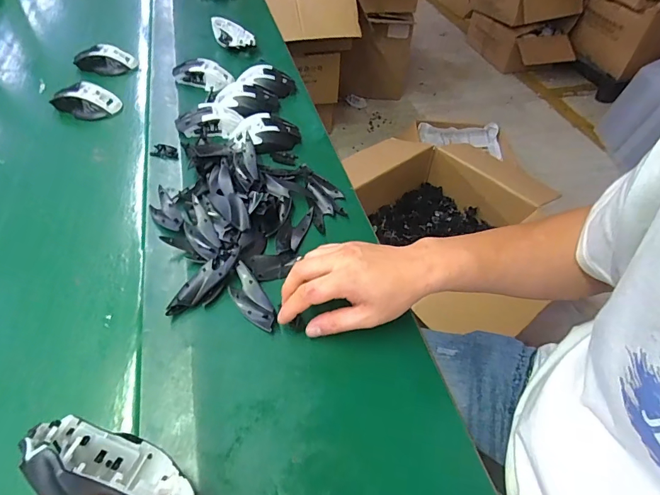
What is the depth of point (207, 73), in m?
0.77
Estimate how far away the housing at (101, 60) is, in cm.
81.4
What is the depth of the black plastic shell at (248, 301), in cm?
46.8
